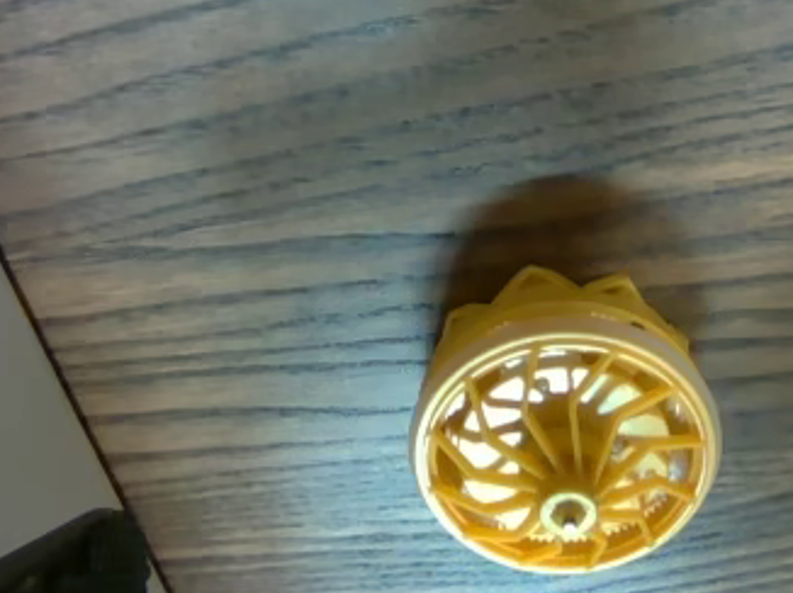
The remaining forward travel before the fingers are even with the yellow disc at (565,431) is three centimetres.
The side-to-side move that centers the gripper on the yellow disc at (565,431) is one centimetre to the right.
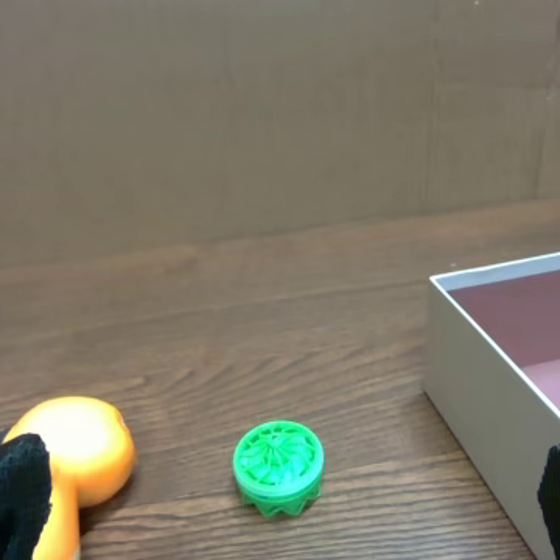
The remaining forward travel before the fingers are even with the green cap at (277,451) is fourteen centimetres.
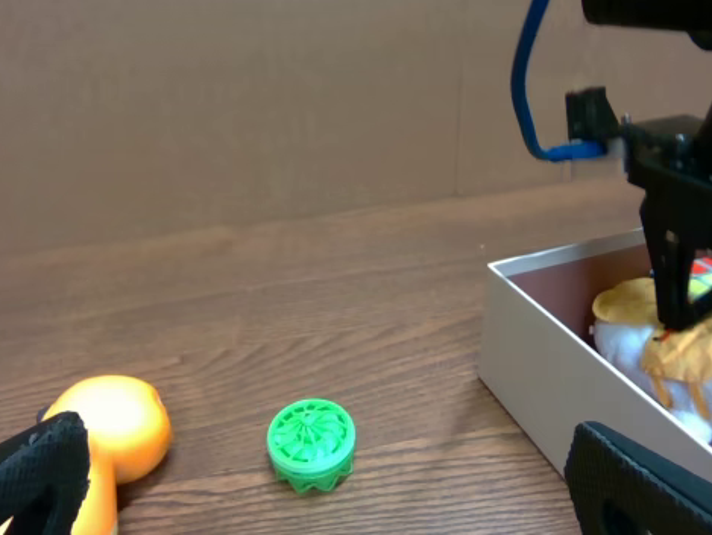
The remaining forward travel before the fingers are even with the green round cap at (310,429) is fourteen centimetres.
